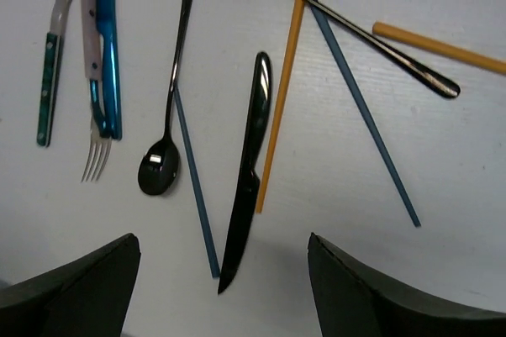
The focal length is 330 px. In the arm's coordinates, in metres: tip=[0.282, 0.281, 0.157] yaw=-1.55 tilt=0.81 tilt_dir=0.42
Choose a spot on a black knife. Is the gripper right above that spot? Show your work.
Black knife: at (262, 83)
Going straight down, the gripper lands at: (294, 202)
Offset right in the image ≈ -0.027 m
Offset up in the image ≈ 0.097 m
Image right, in the arm's axes = (cos(yaw), sin(yaw)) = (cos(-1.55), sin(-1.55)) = (0.021, -1.000)
Image up, in the arm's axes = (-sin(yaw), cos(yaw)) = (1.000, 0.021)
Move = offset right × image right + offset up × image up = -0.027 × (0.021, -1.000) + 0.097 × (1.000, 0.021) = (0.096, 0.029) m
New position = tip + move = (0.282, 0.281) + (0.096, 0.029) = (0.378, 0.310) m
Length of the move = √(0.096² + 0.029²) = 0.100 m
Lined up (within 0.02 m)? 0.100 ≥ 0.02, so no
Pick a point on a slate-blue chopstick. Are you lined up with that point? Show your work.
Slate-blue chopstick: at (322, 20)
Going straight down, the gripper lands at: (294, 202)
Offset right in the image ≈ 0.019 m
Offset up in the image ≈ 0.139 m
Image right, in the arm's axes = (cos(yaw), sin(yaw)) = (cos(-1.55), sin(-1.55)) = (0.021, -1.000)
Image up, in the arm's axes = (-sin(yaw), cos(yaw)) = (1.000, 0.021)
Move = offset right × image right + offset up × image up = 0.019 × (0.021, -1.000) + 0.139 × (1.000, 0.021) = (0.139, -0.016) m
New position = tip + move = (0.282, 0.281) + (0.139, -0.016) = (0.421, 0.265) m
Length of the move = √(0.139² + (-0.016)²) = 0.140 m
Lined up (within 0.02 m)? 0.140 ≥ 0.02, so no
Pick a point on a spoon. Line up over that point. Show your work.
Spoon: at (159, 165)
Going straight down, the gripper lands at: (294, 202)
Offset right in the image ≈ -0.117 m
Offset up in the image ≈ 0.029 m
Image right, in the arm's axes = (cos(yaw), sin(yaw)) = (cos(-1.55), sin(-1.55)) = (0.021, -1.000)
Image up, in the arm's axes = (-sin(yaw), cos(yaw)) = (1.000, 0.021)
Move = offset right × image right + offset up × image up = -0.117 × (0.021, -1.000) + 0.029 × (1.000, 0.021) = (0.027, 0.118) m
New position = tip + move = (0.282, 0.281) + (0.027, 0.118) = (0.309, 0.399) m
Length of the move = √(0.027² + 0.118²) = 0.121 m
Lined up already (within 0.02 m)? 0.121 ≥ 0.02, so no
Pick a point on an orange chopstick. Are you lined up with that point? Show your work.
Orange chopstick: at (392, 33)
Going straight down, the gripper lands at: (294, 202)
Offset right in the image ≈ 0.068 m
Offset up in the image ≈ 0.125 m
Image right, in the arm's axes = (cos(yaw), sin(yaw)) = (cos(-1.55), sin(-1.55)) = (0.021, -1.000)
Image up, in the arm's axes = (-sin(yaw), cos(yaw)) = (1.000, 0.021)
Move = offset right × image right + offset up × image up = 0.068 × (0.021, -1.000) + 0.125 × (1.000, 0.021) = (0.126, -0.065) m
New position = tip + move = (0.282, 0.281) + (0.126, -0.065) = (0.408, 0.216) m
Length of the move = √(0.126² + (-0.065)²) = 0.142 m
Lined up (within 0.02 m)? 0.142 ≥ 0.02, so no
